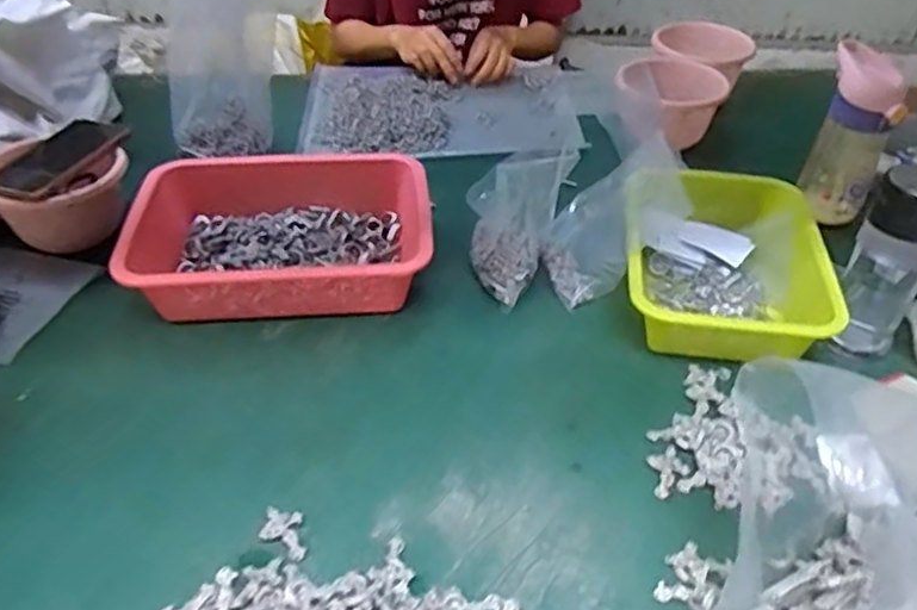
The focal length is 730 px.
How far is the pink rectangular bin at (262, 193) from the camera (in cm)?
78.9
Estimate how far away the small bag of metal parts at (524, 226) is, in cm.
76.5
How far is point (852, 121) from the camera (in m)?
0.82
